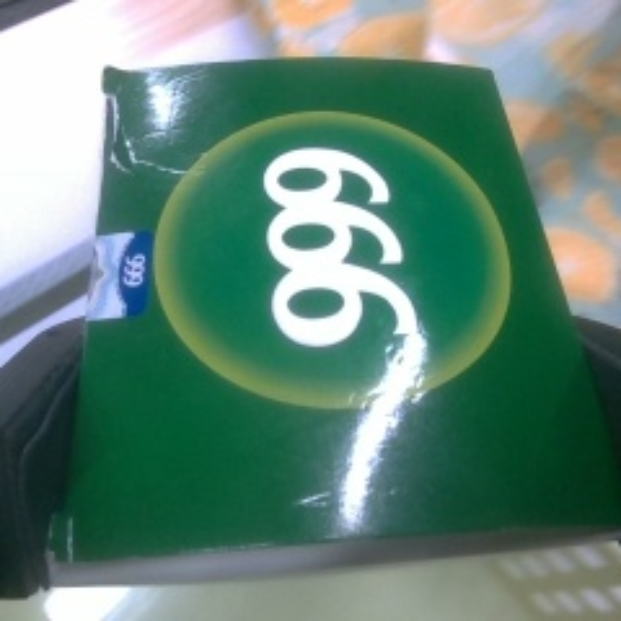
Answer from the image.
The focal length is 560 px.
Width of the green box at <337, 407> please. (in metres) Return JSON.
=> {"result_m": 0.063}
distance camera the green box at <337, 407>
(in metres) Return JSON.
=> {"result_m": 0.067}
